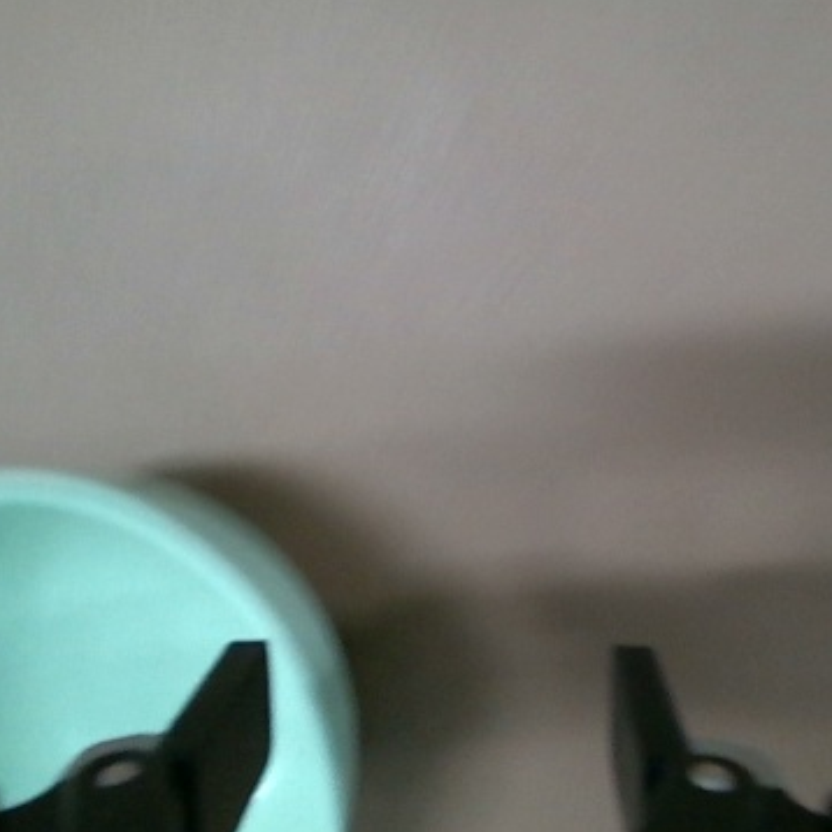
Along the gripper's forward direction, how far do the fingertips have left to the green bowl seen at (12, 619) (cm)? About 7.7 cm along the axis.
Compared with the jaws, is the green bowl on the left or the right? Easy: left.
